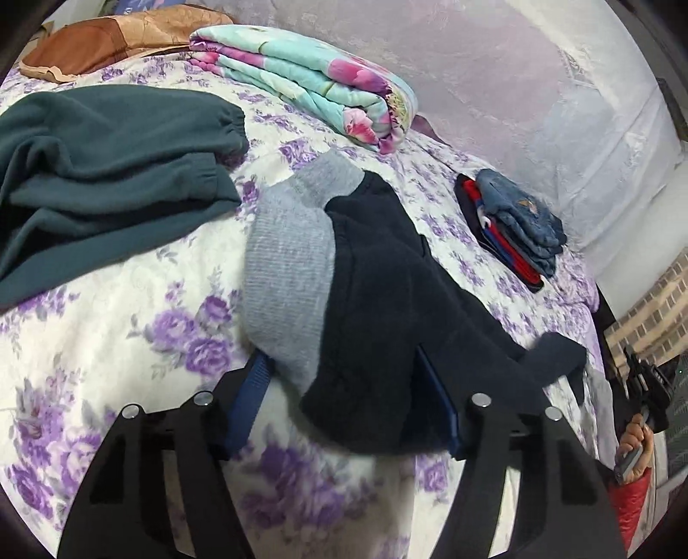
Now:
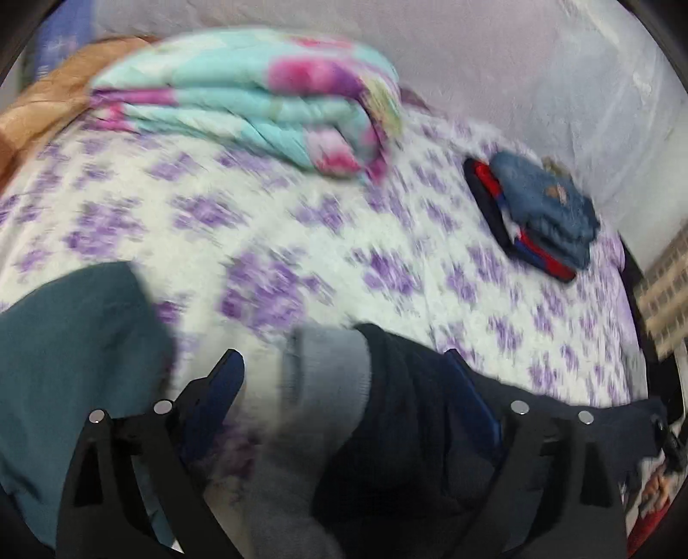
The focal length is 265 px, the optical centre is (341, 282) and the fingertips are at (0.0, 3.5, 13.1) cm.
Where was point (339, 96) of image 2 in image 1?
[371, 91]
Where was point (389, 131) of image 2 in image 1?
[399, 118]
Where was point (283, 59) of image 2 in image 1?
[341, 60]
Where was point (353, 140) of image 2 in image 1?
[374, 118]
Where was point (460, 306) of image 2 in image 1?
[430, 232]
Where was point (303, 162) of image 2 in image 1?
[338, 124]
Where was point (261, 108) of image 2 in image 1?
[319, 85]
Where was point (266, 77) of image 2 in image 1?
[327, 67]
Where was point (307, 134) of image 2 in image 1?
[345, 108]
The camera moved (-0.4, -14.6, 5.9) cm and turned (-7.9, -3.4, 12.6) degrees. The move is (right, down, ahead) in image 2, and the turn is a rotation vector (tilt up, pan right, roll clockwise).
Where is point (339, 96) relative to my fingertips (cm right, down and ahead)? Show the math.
In image 1: (371, 91)
Lens distortion: too large to triangulate
Depth ≈ 20.4 cm
Right of the camera ≈ -0.2 cm
Down from the camera ≈ -17.5 cm
From the fingertips = (right, down, depth) - fingertips = (-0.2, -17.5, 20.4) - (0.0, 3.5, 13.1) = (-0.2, -21.0, 7.3) cm
Would the fingertips close on that exact spot? no
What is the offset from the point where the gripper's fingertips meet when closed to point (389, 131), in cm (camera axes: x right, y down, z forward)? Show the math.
In image 1: (399, 118)
Lens distortion: too large to triangulate
Depth ≈ 22.5 cm
Right of the camera ≈ 4.7 cm
Down from the camera ≈ -14.8 cm
From the fingertips = (right, down, depth) - fingertips = (4.7, -14.8, 22.5) - (0.0, 3.5, 13.1) = (4.7, -18.3, 9.4) cm
Would the fingertips close on that exact spot? no
